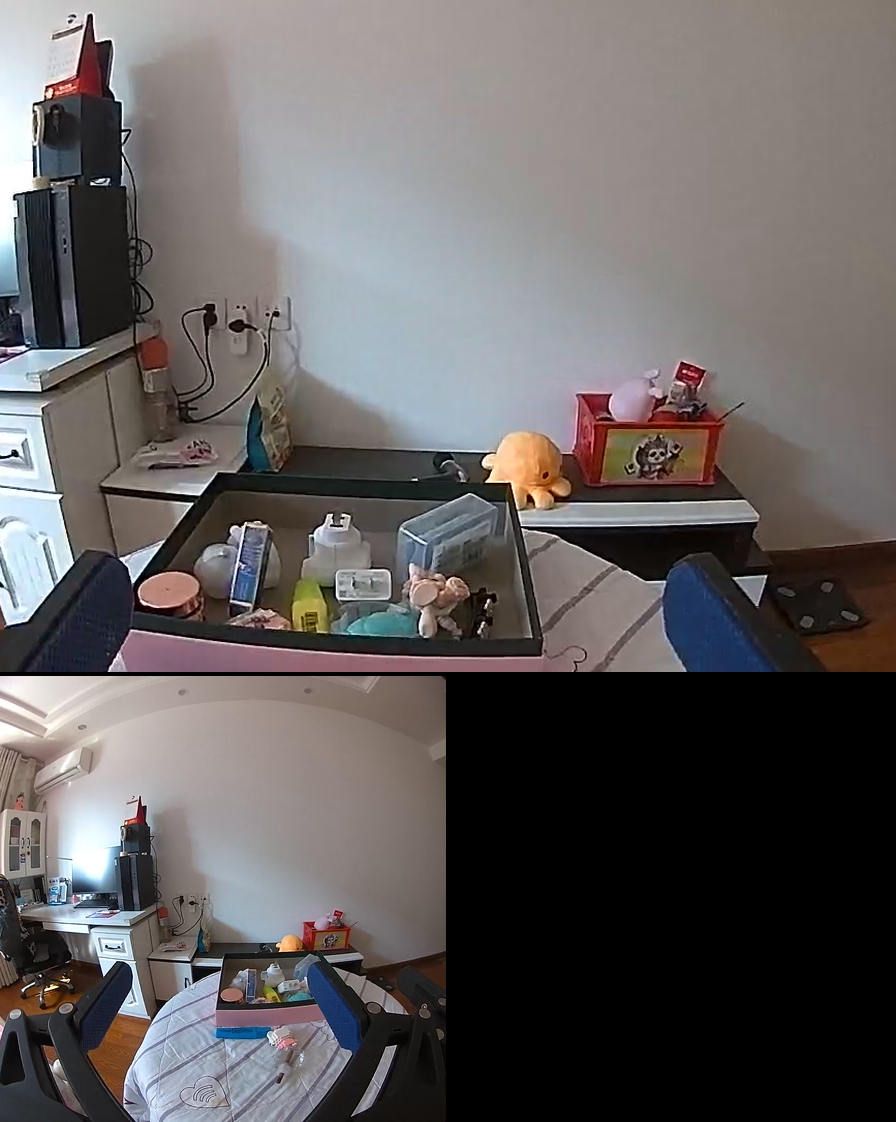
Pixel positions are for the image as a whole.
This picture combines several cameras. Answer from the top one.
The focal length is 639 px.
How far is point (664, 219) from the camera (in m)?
1.44
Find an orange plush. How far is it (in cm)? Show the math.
Pixel: (530, 468)
Edges: (499, 442), (560, 501)
Size in the image = √((560 − 499)² + (501 − 442)²) = 85 px
Physical size ≈ 18.4 cm
Depth = focal length × physical size / size in the image = 639 × 18.4 / 85 = 138.3 cm
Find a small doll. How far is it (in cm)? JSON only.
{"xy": [438, 594], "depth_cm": 40.4}
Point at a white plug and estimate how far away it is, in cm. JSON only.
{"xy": [335, 544], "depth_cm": 48.9}
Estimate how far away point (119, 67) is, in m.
1.47
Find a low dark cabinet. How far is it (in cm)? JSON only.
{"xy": [613, 499], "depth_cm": 133.3}
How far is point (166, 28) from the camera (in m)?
1.43
